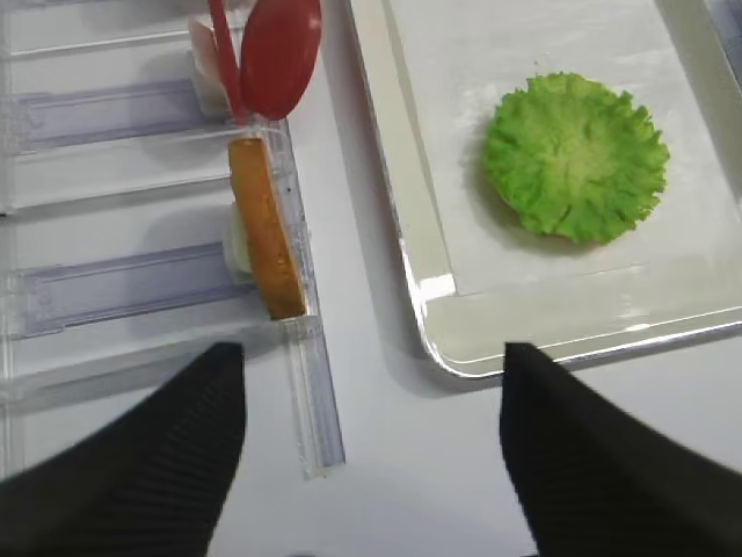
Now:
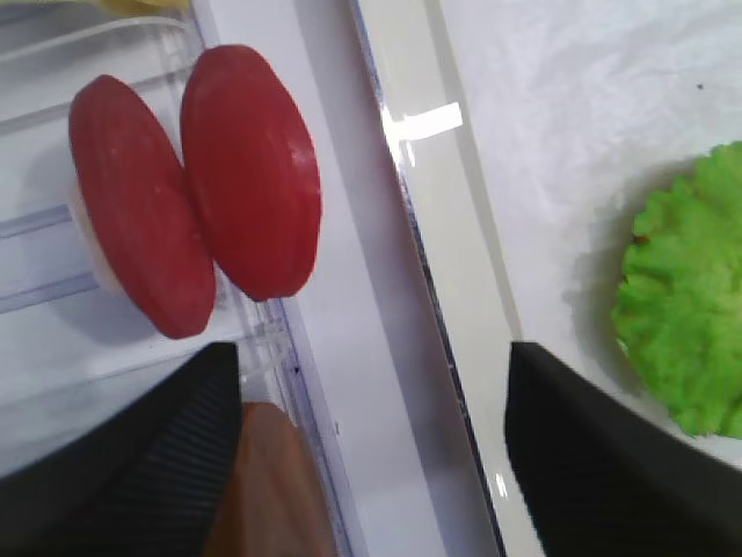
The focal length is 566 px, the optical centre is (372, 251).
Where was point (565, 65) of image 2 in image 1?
[460, 44]
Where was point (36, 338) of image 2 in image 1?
[122, 151]
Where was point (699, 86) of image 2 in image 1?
[535, 62]
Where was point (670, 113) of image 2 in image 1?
[519, 73]
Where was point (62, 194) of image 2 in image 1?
[159, 74]
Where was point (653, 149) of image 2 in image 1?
[510, 90]
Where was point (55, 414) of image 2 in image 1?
[122, 199]
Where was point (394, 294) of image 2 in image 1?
[354, 153]
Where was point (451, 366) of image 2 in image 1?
[387, 193]
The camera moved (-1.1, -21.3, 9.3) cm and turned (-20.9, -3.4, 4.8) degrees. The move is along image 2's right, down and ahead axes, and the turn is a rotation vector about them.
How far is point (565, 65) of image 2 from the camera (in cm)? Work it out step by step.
Match in image 1: (460, 44)
Lens distortion: small
Corrected for the turn = (460, 44) rotated by (20.9, 3.4, -4.8) degrees = (489, -257)
Parallax in y = -257 - 65 = -322 px
Pixels from centre = -257 - 251 = -508 px
Depth = (focal length * move down - pixels from centre * move ahead) / parallax = (566 * (-21.3) - (-508) * 9.3) / (-322) = (-12055.8 - (-4724.4)) / (-322) = -7331.4 / (-322) = 22.8 cm
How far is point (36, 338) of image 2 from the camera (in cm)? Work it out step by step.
Match in image 1: (122, 151)
Lens distortion: small
Corrected for the turn = (122, 151) rotated by (20.9, 3.4, -4.8) degrees = (113, -57)
Parallax in y = -57 - 338 = -395 px
Pixels from centre = -57 - 251 = -308 px
Depth = (focal length * move down - pixels from centre * move ahead) / parallax = (566 * (-21.3) - (-308) * 9.3) / (-395) = (-12055.8 - (-2864.4)) / (-395) = -9191.4 / (-395) = 23.3 cm
